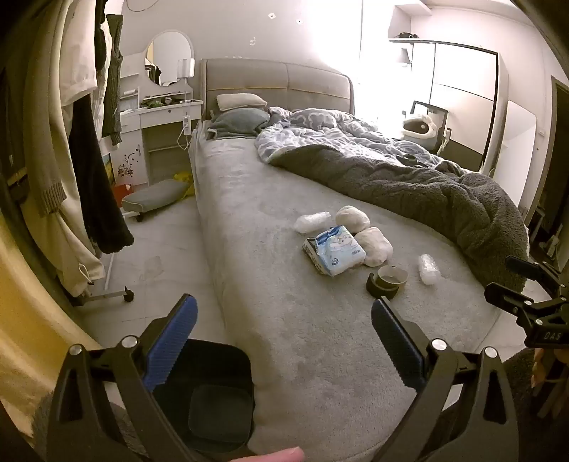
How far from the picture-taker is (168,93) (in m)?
1.333

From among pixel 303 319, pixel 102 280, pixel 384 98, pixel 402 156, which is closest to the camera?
pixel 303 319

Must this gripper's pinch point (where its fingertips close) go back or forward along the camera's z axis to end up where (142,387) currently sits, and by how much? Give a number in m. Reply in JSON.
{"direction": "back", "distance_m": 0.088}

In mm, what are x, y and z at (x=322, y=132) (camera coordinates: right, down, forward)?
(272, -712, 1378)

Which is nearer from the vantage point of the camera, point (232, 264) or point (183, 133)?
point (232, 264)

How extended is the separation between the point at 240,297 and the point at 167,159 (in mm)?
1689

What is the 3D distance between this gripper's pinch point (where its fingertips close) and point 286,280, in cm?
18.6

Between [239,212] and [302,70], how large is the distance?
1.852 meters

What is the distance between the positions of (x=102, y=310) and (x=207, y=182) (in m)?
0.697

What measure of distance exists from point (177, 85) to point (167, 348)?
198.1cm

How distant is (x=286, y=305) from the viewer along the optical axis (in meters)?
0.279

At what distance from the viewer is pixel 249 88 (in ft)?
4.868

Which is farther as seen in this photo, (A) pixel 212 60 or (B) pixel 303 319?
(A) pixel 212 60

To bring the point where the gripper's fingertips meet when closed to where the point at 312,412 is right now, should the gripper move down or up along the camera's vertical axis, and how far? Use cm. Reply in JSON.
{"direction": "down", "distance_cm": 14.9}

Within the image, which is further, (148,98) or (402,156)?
(148,98)

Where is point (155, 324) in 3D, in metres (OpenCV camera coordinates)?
(-0.053, 0.038, 0.075)

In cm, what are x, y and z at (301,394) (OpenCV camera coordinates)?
(1.9, 17.2, 18.9)

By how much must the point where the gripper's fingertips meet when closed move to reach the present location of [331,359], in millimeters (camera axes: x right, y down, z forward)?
(54, 106, 83)

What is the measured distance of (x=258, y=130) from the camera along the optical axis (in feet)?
3.874

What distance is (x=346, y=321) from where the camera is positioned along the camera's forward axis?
25.3 cm

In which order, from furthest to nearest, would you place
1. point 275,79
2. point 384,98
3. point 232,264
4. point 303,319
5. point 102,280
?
point 384,98 > point 275,79 > point 102,280 > point 232,264 > point 303,319

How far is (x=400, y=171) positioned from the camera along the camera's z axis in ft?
1.923

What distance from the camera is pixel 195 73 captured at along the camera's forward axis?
1.306 meters

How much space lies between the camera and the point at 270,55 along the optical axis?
58.86 inches

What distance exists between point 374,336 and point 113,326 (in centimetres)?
86.2

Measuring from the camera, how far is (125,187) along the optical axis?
1.270 metres

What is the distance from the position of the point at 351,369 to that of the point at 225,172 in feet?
2.143
